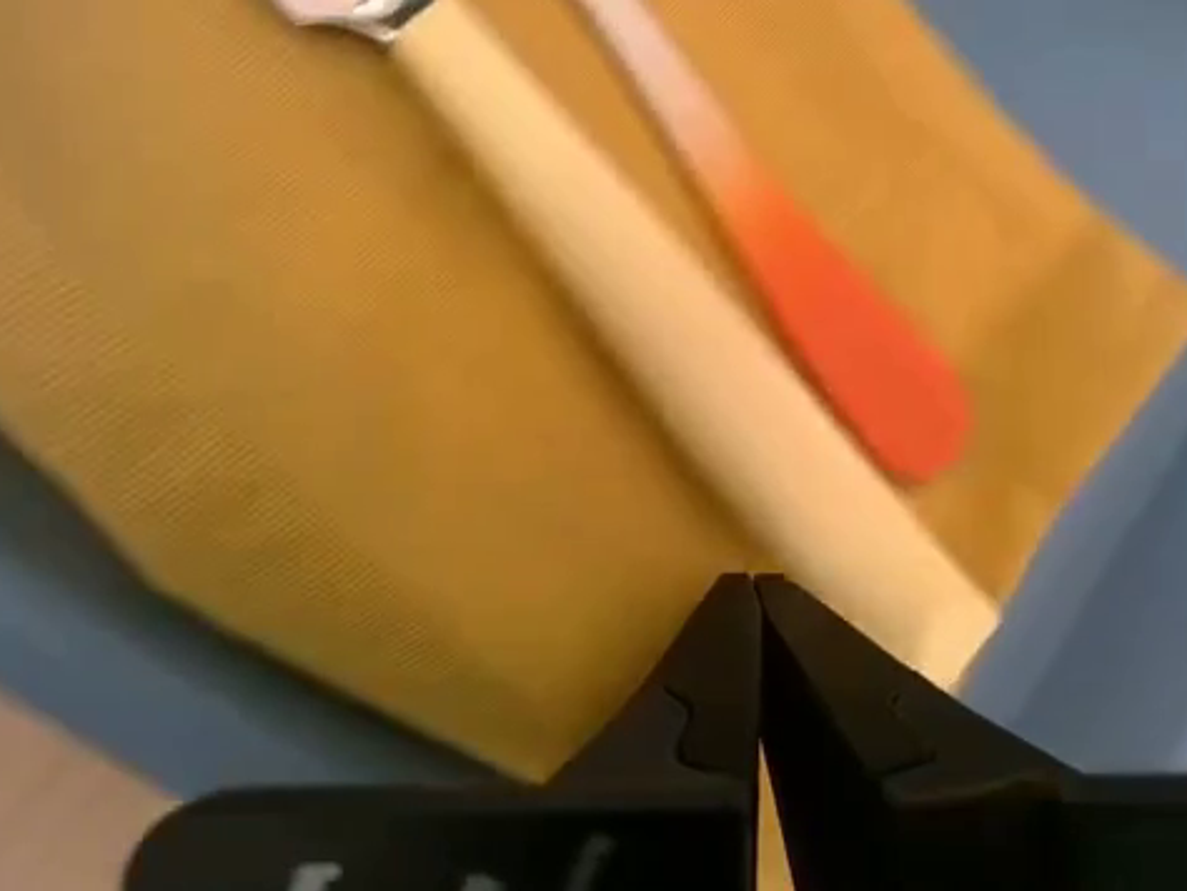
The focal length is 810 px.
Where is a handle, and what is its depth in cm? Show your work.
Position in the image: (750, 424)
Opposite edges: (638, 387), (737, 306)
Size in pixels = sqrt((737 - 638)^2 + (387 - 306)^2) = 128 px
Physical size: about 1.7 cm
Distance = focal length * physical size / size in pixels = 810 * 1.7 / 128 = 10.8 cm
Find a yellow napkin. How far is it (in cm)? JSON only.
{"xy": [199, 259], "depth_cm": 8.8}
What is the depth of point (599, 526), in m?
0.105
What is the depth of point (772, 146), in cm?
11.8
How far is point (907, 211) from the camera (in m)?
0.127
